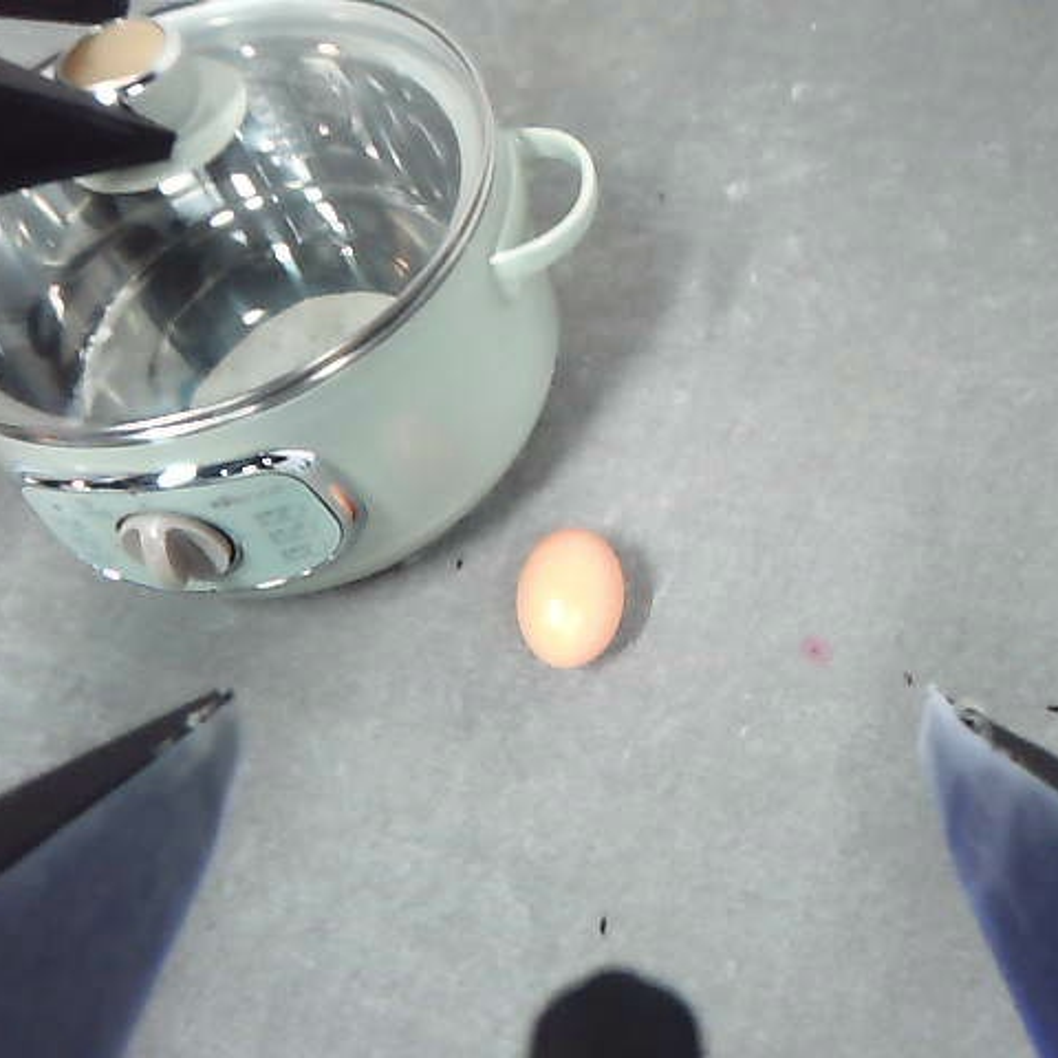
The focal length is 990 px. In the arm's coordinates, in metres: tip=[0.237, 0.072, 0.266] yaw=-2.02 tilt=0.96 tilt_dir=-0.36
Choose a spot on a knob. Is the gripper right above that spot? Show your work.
Knob: at (181, 549)
Going straight down, the gripper lands at: (683, 1003)
Offset right in the image ≈ -0.171 m
Offset up in the image ≈ 0.138 m
Image right, in the arm's axes = (cos(yaw), sin(yaw)) = (cos(-2.02), sin(-2.02)) = (-0.434, -0.901)
Image up, in the arm's axes = (-sin(yaw), cos(yaw)) = (0.901, -0.434)
Move = offset right · image right + offset up · image up = -0.171 · (-0.434, -0.901) + 0.138 · (0.901, -0.434) = (0.199, 0.094) m
New position = tip + move = (0.237, 0.072) + (0.199, 0.094) = (0.436, 0.166) m
Length of the move = √(0.199² + 0.094²) = 0.220 m
Lined up (within 0.02 m)? 0.220 ≥ 0.02, so no
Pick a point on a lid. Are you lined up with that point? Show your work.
Lid: at (162, 298)
Going straight down, the gripper lands at: (683, 1003)
Offset right in the image ≈ -0.232 m
Offset up in the image ≈ 0.298 m
Image right, in the arm's axes = (cos(yaw), sin(yaw)) = (cos(-2.02), sin(-2.02)) = (-0.434, -0.901)
Image up, in the arm's axes = (-sin(yaw), cos(yaw)) = (0.901, -0.434)
Move = offset right · image right + offset up · image up = -0.232 · (-0.434, -0.901) + 0.298 · (0.901, -0.434) = (0.369, 0.080) m
New position = tip + move = (0.237, 0.072) + (0.369, 0.080) = (0.606, 0.152) m
Length of the move = √(0.369² + 0.080²) = 0.378 m
Lined up (within 0.02 m)? 0.378 ≥ 0.02, so no
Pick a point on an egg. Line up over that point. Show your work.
Egg: at (574, 578)
Going straight down, the gripper lands at: (683, 1003)
Offset right in the image ≈ -0.035 m
Offset up in the image ≈ 0.145 m
Image right, in the arm's axes = (cos(yaw), sin(yaw)) = (cos(-2.02), sin(-2.02)) = (-0.434, -0.901)
Image up, in the arm's axes = (-sin(yaw), cos(yaw)) = (0.901, -0.434)
Move = offset right · image right + offset up · image up = -0.035 · (-0.434, -0.901) + 0.145 · (0.901, -0.434) = (0.146, -0.031) m
New position = tip + move = (0.237, 0.072) + (0.146, -0.031) = (0.383, 0.041) m
Length of the move = √(0.146² + (-0.031)²) = 0.149 m
Lined up to begin with (within 0.02 m)? 0.149 ≥ 0.02, so no
